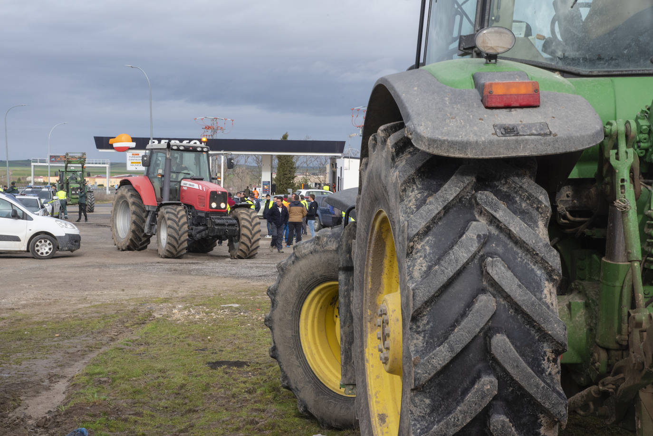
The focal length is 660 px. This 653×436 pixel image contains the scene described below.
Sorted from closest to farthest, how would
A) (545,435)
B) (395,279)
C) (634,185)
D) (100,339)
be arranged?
1. (545,435)
2. (634,185)
3. (395,279)
4. (100,339)

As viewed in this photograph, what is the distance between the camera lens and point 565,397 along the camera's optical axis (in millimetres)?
2066

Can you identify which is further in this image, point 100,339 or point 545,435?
point 100,339

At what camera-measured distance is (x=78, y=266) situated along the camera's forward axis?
15.2 metres

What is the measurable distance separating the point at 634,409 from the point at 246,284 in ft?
33.1

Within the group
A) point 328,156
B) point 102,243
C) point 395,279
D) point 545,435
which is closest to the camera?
point 545,435

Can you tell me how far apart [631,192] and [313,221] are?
23.3 meters

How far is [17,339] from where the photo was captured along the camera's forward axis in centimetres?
730

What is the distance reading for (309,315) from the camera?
4617 millimetres

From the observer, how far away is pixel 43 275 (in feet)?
44.3

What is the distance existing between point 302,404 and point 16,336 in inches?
175

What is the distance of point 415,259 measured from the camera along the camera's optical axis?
2.12 meters

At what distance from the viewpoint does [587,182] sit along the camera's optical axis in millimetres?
2801

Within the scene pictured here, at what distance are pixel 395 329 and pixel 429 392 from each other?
0.44 metres

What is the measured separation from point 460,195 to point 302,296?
256cm

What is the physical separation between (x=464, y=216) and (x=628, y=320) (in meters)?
0.78

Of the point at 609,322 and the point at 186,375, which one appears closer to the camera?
the point at 609,322

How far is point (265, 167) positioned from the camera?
6038cm

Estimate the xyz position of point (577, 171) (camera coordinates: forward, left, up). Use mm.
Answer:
(2699, -1033, 192)

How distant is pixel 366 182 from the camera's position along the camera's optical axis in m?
2.94

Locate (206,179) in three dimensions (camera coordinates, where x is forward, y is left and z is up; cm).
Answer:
(1844, 338, 107)

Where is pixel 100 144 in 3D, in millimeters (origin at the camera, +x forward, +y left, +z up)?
(60844, 20936, 6839)

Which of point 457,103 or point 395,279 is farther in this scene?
point 395,279
